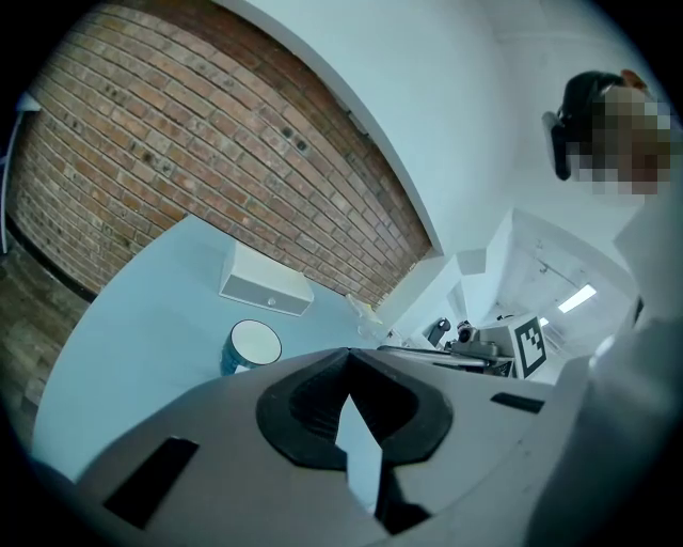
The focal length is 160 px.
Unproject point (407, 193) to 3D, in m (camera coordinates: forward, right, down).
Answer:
(0.736, 0.314, -0.390)

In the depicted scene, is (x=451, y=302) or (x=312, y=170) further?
(x=451, y=302)

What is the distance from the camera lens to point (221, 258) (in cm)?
40.7

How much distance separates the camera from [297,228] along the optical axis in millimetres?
652

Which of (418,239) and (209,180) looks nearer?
(209,180)

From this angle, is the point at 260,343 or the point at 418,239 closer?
the point at 260,343

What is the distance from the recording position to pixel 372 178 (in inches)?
26.66

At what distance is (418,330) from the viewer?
6.423 feet

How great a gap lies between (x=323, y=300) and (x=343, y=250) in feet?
0.897

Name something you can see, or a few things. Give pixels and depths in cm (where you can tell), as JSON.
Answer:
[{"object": "plain white wall", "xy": [428, 106]}, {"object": "red brick wall", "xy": [215, 159], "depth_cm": 38.7}]

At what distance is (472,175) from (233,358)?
4.170ft

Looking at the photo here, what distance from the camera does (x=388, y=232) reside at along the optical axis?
2.901 feet

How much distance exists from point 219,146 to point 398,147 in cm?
63.8

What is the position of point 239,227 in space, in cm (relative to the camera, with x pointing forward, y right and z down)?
(54.3, -40.3, -17.0)

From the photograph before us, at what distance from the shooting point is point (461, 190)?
761 mm

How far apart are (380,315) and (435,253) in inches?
24.31

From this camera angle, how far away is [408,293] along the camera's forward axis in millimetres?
1108

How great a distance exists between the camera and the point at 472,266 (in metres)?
1.071
